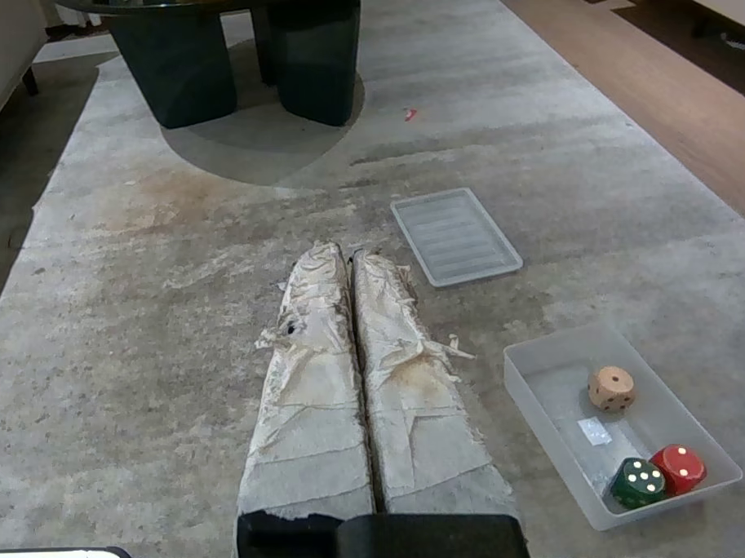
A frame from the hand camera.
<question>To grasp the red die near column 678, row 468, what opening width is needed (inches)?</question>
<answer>I'd say 2.1 in.</answer>
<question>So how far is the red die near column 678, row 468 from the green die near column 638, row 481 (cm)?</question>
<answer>About 5.7 cm, straight-line.</answer>
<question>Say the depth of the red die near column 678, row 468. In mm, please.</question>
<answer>Depth: 655 mm.</answer>
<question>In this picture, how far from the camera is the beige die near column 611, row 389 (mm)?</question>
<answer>743 mm, roughly.</answer>
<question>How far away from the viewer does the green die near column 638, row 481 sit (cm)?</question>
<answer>Estimated at 64.9 cm.</answer>
